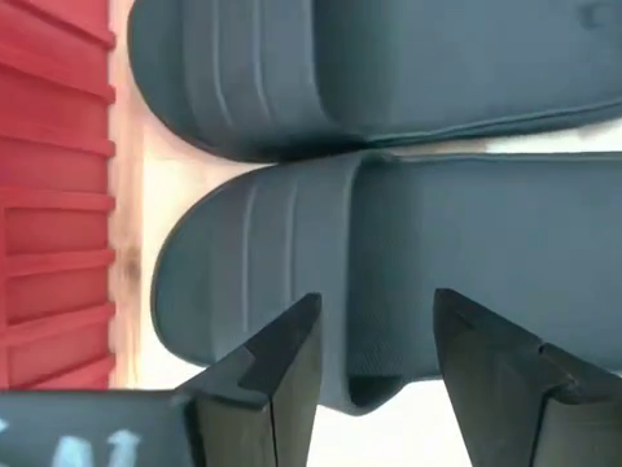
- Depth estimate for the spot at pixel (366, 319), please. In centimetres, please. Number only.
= 15.3
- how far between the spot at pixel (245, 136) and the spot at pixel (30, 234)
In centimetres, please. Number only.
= 12.1
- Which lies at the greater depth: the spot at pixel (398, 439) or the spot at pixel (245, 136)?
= spot at pixel (398, 439)
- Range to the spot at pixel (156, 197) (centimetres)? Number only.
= 24.6
